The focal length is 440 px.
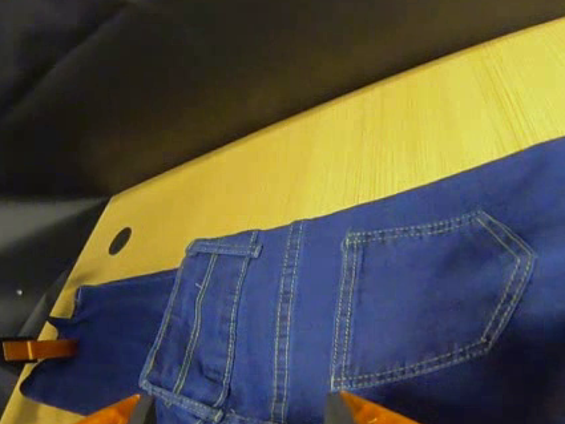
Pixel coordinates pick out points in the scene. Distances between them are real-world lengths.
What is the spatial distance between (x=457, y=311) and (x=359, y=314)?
0.059 m

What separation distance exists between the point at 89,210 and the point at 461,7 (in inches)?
25.80

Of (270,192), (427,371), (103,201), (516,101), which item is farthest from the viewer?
(103,201)

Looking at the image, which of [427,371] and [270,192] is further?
[270,192]

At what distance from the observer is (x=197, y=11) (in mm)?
343

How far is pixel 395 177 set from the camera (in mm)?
343

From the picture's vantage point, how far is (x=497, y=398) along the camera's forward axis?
166mm

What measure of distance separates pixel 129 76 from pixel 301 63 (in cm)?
18.3

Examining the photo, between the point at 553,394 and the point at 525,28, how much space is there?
14.67 inches

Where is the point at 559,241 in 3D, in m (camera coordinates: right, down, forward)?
(0.151, 0.017, 0.195)

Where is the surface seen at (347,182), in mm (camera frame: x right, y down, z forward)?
(58, -29, 373)

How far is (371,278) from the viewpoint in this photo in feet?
0.832

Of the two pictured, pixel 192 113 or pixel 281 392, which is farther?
pixel 192 113

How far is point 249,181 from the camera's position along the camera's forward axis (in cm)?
46.9

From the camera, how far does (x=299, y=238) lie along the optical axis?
29.5cm

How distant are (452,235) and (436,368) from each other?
9.0cm

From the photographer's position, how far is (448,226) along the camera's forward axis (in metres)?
0.248

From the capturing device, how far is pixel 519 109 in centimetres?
30.0

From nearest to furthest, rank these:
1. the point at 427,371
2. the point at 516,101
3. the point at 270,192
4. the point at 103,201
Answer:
the point at 427,371 < the point at 516,101 < the point at 270,192 < the point at 103,201

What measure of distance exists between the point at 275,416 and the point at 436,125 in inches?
11.34

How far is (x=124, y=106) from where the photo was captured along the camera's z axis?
460mm

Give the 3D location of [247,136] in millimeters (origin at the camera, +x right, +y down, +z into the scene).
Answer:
(-42, -109, 527)
